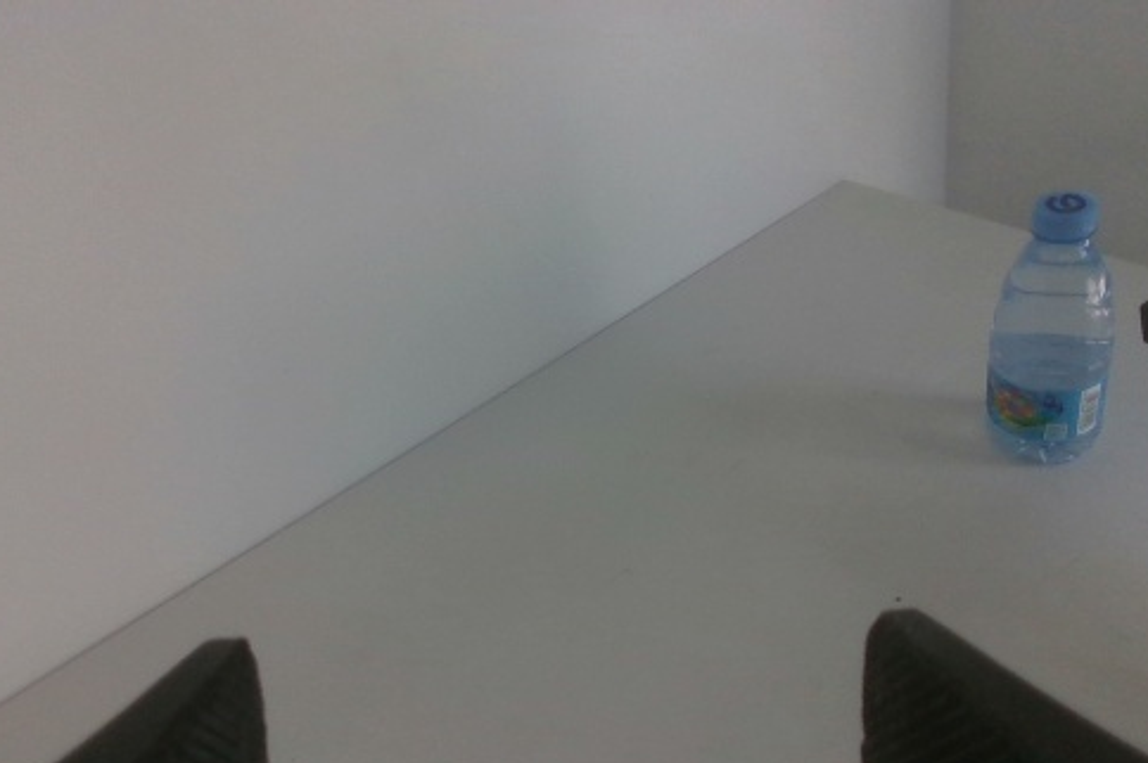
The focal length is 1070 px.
Q1. What length does the bottle located at <1051, 330> have? Use meters. No need to be exact. Tell me briefly.
A1. Best guess, 0.16 m.

